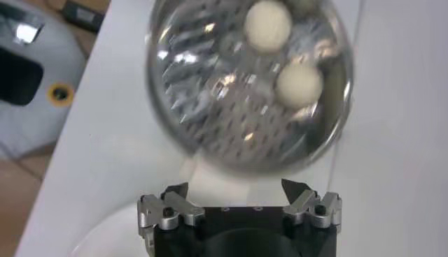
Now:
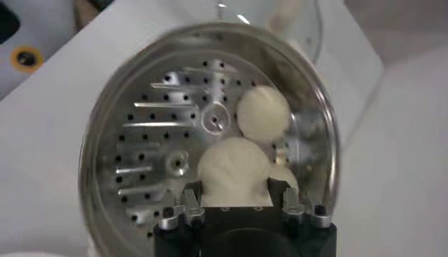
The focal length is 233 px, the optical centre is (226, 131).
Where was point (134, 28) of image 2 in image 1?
[138, 16]
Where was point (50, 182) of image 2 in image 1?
[128, 157]
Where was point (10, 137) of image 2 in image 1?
[89, 133]
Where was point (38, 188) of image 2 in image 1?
[122, 164]
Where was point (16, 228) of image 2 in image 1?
[121, 196]
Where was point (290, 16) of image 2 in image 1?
out of view
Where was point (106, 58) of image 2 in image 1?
[127, 48]
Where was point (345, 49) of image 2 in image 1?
out of view
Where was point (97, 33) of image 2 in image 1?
[112, 32]
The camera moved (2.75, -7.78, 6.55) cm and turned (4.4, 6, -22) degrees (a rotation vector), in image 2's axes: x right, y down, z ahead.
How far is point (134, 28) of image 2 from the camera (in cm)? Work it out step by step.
Same point in image 1: (138, 16)
Lens distortion: small
Corrected for the turn = (138, 16) rotated by (-4.4, -6, 22) degrees = (161, 5)
Parallax in x = 161 − 134 = 27 px
Pixels from centre = 161 − 226 = -65 px
Depth = (focal length × move right − pixels from centre × move ahead) ÷ parallax = (233 × 2.75 − (-65) × 6.55) ÷ 27 = (640.75 − (-425.75)) ÷ 27 = 1066.5 ÷ 27 = 39.5 cm
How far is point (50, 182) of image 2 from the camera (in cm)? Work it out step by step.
Same point in image 1: (128, 157)
Lens distortion: small
Corrected for the turn = (128, 157) rotated by (-4.4, -6, 22) degrees = (91, 131)
Parallax in y = 131 − 182 = -51 px
Pixels from centre = 131 − 131 = 0 px
Depth = (focal length × move down − pixels from centre × move ahead) ÷ parallax = (233 × (-7.78) − 0 × 6.55) ÷ (-51) = (-1812.74 − 0) ÷ (-51) = -1812.74 ÷ (-51) = 35.5 cm
